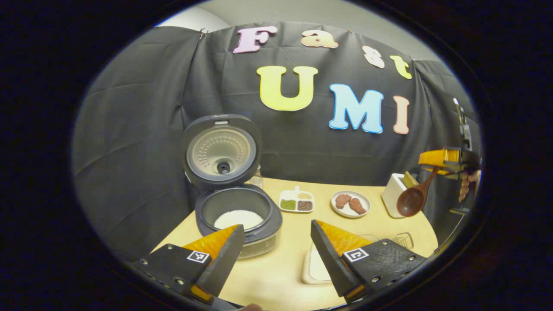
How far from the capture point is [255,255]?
0.305 m

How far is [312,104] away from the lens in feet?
2.337

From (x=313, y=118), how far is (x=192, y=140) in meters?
0.644

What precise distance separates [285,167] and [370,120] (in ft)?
2.112

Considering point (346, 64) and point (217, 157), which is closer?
point (217, 157)

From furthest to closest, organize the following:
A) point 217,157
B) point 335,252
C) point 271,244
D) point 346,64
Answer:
point 346,64 → point 217,157 → point 271,244 → point 335,252

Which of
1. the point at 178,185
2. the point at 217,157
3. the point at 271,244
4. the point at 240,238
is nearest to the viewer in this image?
the point at 240,238

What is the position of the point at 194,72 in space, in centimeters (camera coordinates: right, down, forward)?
(-58.2, -68.3, 63.9)

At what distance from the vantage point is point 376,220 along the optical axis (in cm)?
45.9

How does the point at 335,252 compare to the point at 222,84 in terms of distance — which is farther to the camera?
the point at 222,84

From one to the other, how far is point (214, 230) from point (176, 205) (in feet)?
2.393

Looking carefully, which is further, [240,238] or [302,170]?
[302,170]

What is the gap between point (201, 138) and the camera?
12.68 inches

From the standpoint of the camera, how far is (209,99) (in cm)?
72.4

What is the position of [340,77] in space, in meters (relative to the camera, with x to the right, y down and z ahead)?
(0.374, -0.559, 0.624)

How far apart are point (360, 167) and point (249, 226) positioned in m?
0.779

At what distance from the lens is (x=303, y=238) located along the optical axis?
16.54 inches

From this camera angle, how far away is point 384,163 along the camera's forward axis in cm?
76.3

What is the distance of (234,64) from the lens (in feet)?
2.115

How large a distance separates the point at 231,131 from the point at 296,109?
495mm

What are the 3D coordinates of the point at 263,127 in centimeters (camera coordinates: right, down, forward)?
(-8.4, -21.4, 78.4)

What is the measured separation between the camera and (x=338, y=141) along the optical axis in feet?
2.507

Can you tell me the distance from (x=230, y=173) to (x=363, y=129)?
0.779m
